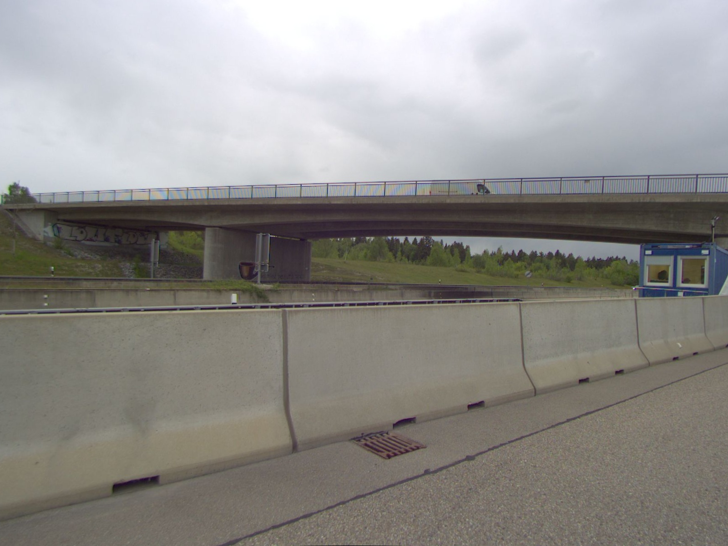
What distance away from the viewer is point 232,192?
40.5 m

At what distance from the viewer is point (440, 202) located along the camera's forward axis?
3330 centimetres

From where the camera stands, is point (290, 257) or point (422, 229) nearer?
point (422, 229)

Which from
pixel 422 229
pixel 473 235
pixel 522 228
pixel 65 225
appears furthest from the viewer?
pixel 65 225

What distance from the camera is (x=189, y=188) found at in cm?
4235

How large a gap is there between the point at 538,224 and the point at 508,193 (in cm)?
734

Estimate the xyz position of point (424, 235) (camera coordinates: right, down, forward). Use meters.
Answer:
(6.24, -3.76, 46.48)

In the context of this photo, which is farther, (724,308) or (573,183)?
(573,183)

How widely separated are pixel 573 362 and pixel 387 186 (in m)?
29.3

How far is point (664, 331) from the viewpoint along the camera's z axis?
9.05 meters

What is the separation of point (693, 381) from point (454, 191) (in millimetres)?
32268

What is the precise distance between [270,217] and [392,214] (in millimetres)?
11880

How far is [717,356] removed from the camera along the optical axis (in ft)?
30.3

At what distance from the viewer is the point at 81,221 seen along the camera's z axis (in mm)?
54941

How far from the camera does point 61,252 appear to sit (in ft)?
161

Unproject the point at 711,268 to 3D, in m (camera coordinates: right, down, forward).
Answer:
(13.34, -0.16, 17.52)

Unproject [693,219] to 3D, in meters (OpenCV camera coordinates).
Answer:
(21.29, -3.33, 29.54)

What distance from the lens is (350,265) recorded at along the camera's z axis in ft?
245

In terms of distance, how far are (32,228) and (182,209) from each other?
22.4m

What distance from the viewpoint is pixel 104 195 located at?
47.0m

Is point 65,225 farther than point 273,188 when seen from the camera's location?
Yes

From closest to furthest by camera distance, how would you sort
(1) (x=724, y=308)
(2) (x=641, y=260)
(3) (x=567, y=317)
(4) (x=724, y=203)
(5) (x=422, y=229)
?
1. (3) (x=567, y=317)
2. (1) (x=724, y=308)
3. (2) (x=641, y=260)
4. (4) (x=724, y=203)
5. (5) (x=422, y=229)

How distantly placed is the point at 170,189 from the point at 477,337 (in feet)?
144
